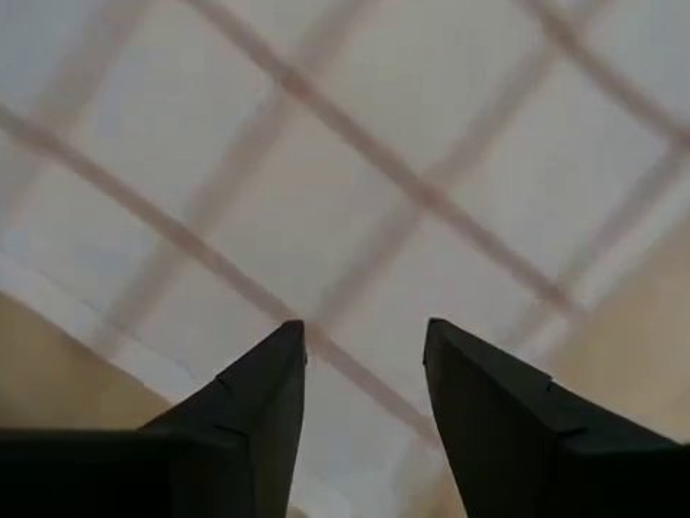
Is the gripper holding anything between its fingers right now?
No, its fingers are open and nothing appears to be gripped between them.
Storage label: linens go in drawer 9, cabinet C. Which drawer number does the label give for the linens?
The label says the linens go in drawer 9.
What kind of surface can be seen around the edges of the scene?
A plain tan or beige surface
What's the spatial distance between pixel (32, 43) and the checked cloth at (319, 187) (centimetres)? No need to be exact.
11 cm
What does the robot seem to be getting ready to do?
Possibly pick up or fold a cloth
